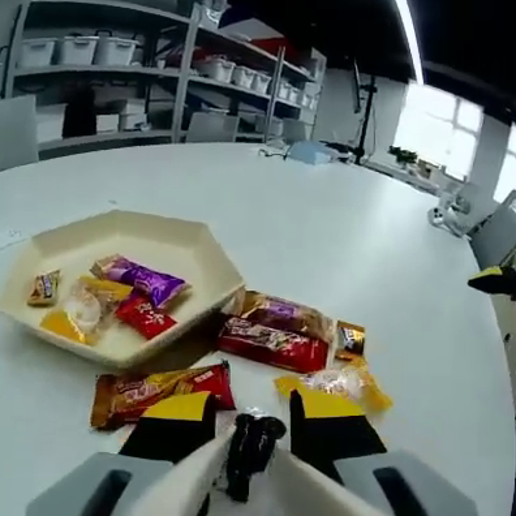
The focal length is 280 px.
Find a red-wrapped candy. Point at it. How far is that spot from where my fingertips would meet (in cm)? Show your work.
Where the fingertips would meet: at (244, 376), depth ≈ 12.4 cm
Red-wrapped candy: at (283, 348), depth ≈ 18.5 cm
Forward = object depth - fingertip depth = 18.5 - 12.4 = 6.1 cm
Right of the fingertips ≈ 2.6 cm
Down from the fingertips ≈ 0.4 cm
Distance = sqrt(forward^2 + right^2 + down^2) = sqrt(6.1^2 + 2.6^2 + 0.4^2) = 6.6 cm
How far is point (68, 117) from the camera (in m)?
1.59
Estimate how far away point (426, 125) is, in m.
3.82
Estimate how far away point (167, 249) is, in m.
0.28
